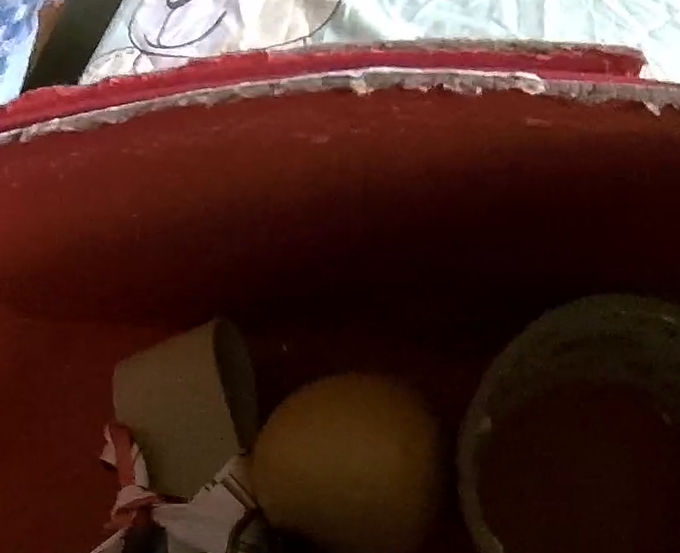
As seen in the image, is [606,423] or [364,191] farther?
[606,423]

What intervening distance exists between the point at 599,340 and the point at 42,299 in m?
0.207

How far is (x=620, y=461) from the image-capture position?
17.7 cm

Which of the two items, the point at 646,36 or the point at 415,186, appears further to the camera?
the point at 646,36

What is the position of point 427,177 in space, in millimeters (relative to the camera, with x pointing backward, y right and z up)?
(-128, 18, 20)

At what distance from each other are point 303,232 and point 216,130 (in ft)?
0.137

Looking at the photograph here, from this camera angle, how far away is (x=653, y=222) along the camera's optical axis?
0.123 meters

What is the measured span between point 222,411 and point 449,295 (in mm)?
76

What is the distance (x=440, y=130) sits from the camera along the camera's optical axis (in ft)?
0.377

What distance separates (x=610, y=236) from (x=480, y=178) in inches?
1.35

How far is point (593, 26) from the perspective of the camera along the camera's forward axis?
278 mm

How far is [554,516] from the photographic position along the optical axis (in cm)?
17.5

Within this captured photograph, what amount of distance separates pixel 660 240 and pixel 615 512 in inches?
3.51

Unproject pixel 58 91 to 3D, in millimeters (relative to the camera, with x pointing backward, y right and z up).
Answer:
(-131, -62, 45)

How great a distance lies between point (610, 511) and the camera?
0.561 feet

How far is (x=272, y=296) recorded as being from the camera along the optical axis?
198 mm

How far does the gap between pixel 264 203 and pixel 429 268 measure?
0.046 meters

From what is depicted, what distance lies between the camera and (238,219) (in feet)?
0.514

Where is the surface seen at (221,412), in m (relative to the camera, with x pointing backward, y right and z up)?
(-0.185, -0.035, -0.041)

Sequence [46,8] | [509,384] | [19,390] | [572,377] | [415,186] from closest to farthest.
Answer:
1. [415,186]
2. [509,384]
3. [572,377]
4. [19,390]
5. [46,8]

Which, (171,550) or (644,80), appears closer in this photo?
(644,80)

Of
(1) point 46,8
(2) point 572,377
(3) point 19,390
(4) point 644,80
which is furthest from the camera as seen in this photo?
(1) point 46,8

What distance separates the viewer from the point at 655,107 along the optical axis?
0.096 m
